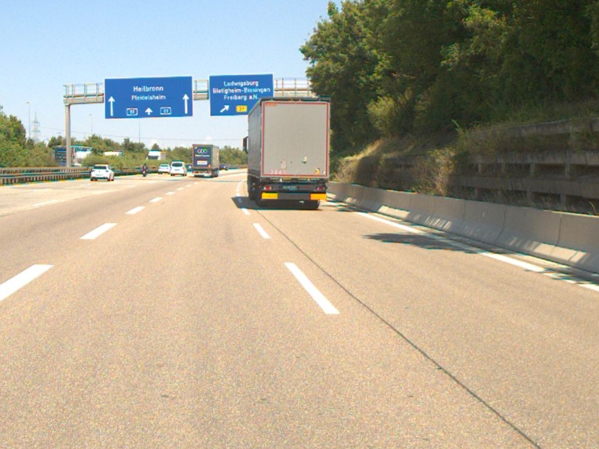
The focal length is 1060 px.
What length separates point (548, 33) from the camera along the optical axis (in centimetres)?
3205

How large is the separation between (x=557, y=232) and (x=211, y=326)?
1075 centimetres

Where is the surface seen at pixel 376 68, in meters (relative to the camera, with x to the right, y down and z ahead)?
(4.28, -8.29, 59.60)

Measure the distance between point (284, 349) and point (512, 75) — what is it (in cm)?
2329

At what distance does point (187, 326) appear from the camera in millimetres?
10407

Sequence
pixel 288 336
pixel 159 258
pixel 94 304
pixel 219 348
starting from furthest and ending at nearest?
1. pixel 159 258
2. pixel 94 304
3. pixel 288 336
4. pixel 219 348

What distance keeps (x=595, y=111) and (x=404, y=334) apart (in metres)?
13.3

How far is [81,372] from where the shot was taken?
8070mm

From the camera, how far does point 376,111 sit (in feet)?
182

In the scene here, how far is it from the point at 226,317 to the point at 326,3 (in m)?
61.4

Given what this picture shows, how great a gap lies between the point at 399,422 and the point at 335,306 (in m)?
5.53

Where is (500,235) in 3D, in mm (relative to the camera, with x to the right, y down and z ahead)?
(4202, 208, 22915)

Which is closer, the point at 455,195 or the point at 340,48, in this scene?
the point at 455,195

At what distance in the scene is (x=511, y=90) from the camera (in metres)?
32.0

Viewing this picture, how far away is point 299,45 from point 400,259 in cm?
5116

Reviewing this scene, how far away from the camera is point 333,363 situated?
340 inches

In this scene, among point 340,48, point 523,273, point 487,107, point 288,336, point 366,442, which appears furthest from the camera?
point 340,48

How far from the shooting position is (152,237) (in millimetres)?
22912

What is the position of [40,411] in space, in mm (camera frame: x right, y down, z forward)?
(-1636, 1128, 6647)

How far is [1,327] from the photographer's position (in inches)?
394

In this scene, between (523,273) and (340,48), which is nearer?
(523,273)

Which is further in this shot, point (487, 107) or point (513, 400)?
point (487, 107)

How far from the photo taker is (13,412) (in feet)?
21.5
